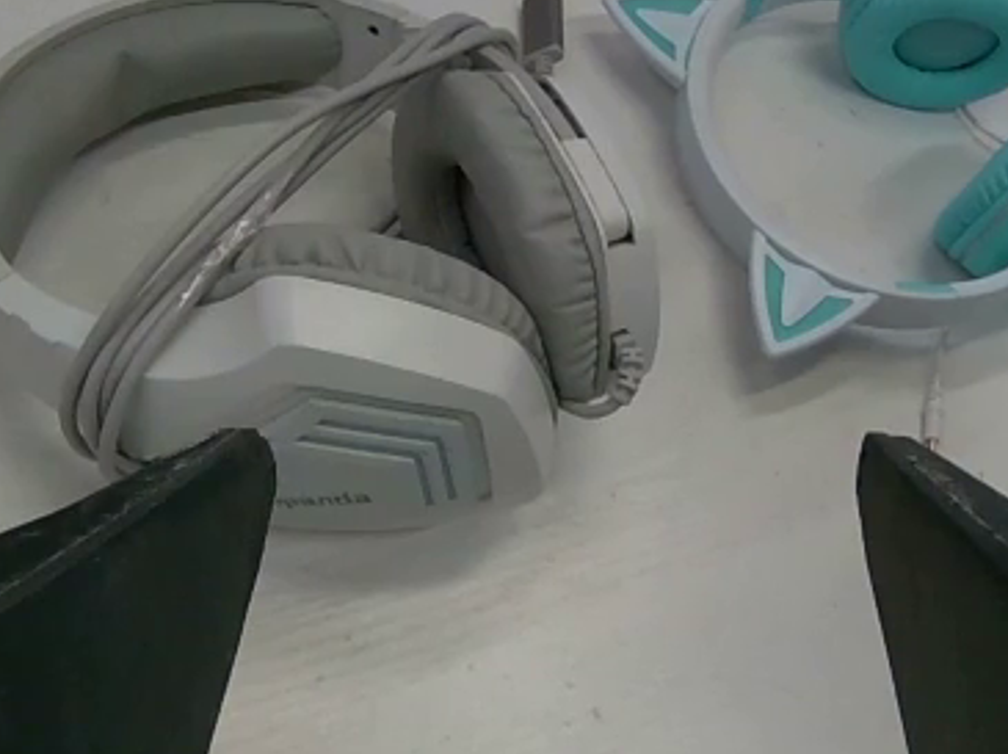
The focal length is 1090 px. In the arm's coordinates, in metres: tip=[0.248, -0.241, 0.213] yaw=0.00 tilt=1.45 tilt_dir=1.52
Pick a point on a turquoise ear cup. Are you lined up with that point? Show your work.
Turquoise ear cup: pixel (945, 15)
Spot straight below the gripper: (345, 741)
Error right in the picture ≈ 0.203 m
Error up in the picture ≈ 0.293 m
Picture right, in the arm's axes = (cos(yaw), sin(yaw)) = (cos(0.00), sin(0.00)) = (1.000, 0.000)
Picture up, in the arm's axes = (-sin(yaw), cos(yaw)) = (0.000, 1.000)
Move = error right × picture right + error up × picture up = 0.203 × (1.000, 0.000) + 0.293 × (0.000, 1.000) = (0.203, 0.293) m
Goal = tip + move = (0.248, -0.241) + (0.203, 0.293) = (0.451, 0.052) m
Distance to move = √(0.203² + 0.293²) = 0.356 m
Lined up (within 0.02 m)? 0.356 ≥ 0.02, so no
